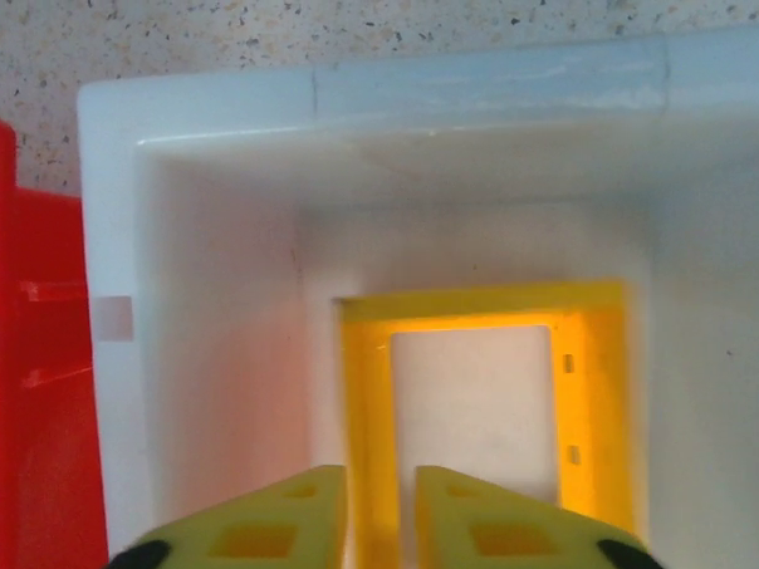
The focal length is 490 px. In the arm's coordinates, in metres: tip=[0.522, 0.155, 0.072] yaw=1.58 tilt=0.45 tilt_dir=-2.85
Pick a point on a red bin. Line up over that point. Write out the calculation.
Red bin: at (20, 377)
Where the gripper would land: (403, 416)
Offset right in the picture ≈ -0.058 m
Offset up in the picture ≈ 0.024 m
Picture right, in the arm's axes = (cos(yaw), sin(yaw)) = (cos(1.58), sin(1.58)) = (-0.009, 1.000)
Picture up, in the arm's axes = (-sin(yaw), cos(yaw)) = (-1.000, -0.009)
Move = offset right × picture right + offset up × picture up = -0.058 × (-0.009, 1.000) + 0.024 × (-1.000, -0.009) = (-0.023, -0.058) m
Goal = tip + move = (0.522, 0.155) + (-0.023, -0.058) = (0.499, 0.097) m
Distance to move = √((-0.023)² + (-0.058)²) = 0.062 m
Lined up to begin with (within 0.02 m)? 0.062 ≥ 0.02, so no
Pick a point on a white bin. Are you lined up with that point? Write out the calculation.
White bin: at (383, 94)
Where the gripper would land: (403, 416)
Offset right in the picture ≈ 0.005 m (measured in the arm's xy plane; from this camera angle, the point appears left of the landing spot)
Offset up in the picture ≈ 0.064 m
Picture right, in the arm's axes = (cos(yaw), sin(yaw)) = (cos(1.58), sin(1.58)) = (-0.009, 1.000)
Picture up, in the arm's axes = (-sin(yaw), cos(yaw)) = (-1.000, -0.009)
Move = offset right × picture right + offset up × picture up = 0.005 × (-0.009, 1.000) + 0.064 × (-1.000, -0.009) = (-0.064, 0.004) m
Goal = tip + move = (0.522, 0.155) + (-0.064, 0.004) = (0.458, 0.159) m
Distance to move = √((-0.064)² + 0.004²) = 0.064 m
Lined up (within 0.02 m)? 0.064 ≥ 0.02, so no
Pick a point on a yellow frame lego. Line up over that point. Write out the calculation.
Yellow frame lego: at (484, 302)
Where the gripper would land: (403, 416)
Offset right in the picture ≈ 0.021 m
Offset up in the picture ≈ 0.035 m
Picture right, in the arm's axes = (cos(yaw), sin(yaw)) = (cos(1.58), sin(1.58)) = (-0.009, 1.000)
Picture up, in the arm's axes = (-sin(yaw), cos(yaw)) = (-1.000, -0.009)
Move = offset right × picture right + offset up × picture up = 0.021 × (-0.009, 1.000) + 0.035 × (-1.000, -0.009) = (-0.035, 0.021) m
Goal = tip + move = (0.522, 0.155) + (-0.035, 0.021) = (0.487, 0.176) m
Distance to move = √((-0.035)² + 0.021²) = 0.041 m
Lined up to begin with (within 0.02 m)? 0.041 ≥ 0.02, so no
